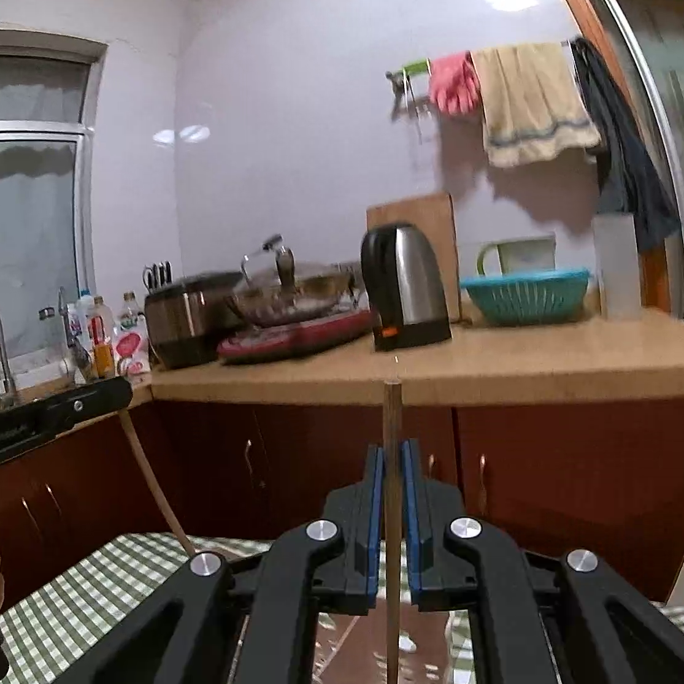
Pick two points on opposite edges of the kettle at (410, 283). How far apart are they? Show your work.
Real size ≈ 13.6 cm
Opposite edges: (367, 291), (440, 278)
Size in pixels = √((440 − 367)² + (291 − 278)²) = 74 px
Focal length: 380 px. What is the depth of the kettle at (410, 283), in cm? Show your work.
Depth = focal length × real size / size in pixels = 380 × 13.6 / 74 = 69.8 cm
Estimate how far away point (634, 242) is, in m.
0.599
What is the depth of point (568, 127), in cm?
68.3
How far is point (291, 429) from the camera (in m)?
0.613
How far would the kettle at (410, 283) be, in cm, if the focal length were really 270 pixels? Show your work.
Depth = focal length × real size / size in pixels = 270 × 13.6 / 74 = 49.6 cm
